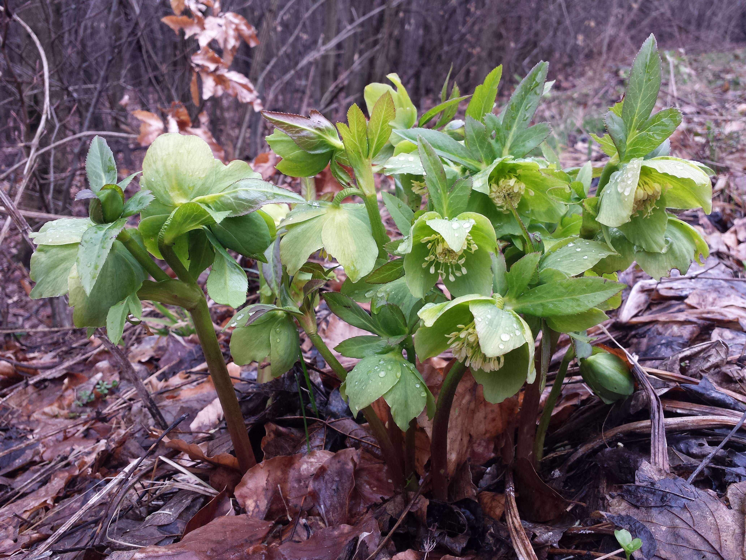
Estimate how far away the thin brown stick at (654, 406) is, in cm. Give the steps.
Opposite edges: (604, 326), (658, 468)
Physical size ~ 8.5 cm
Apparent size = sqrt((658 - 604)**2 + (468 - 326)**2) = 152 px
Focal length ~ 590 px
Distance = focal length * physical size / apparent size = 590 * 8.5 / 152 = 33.0 cm
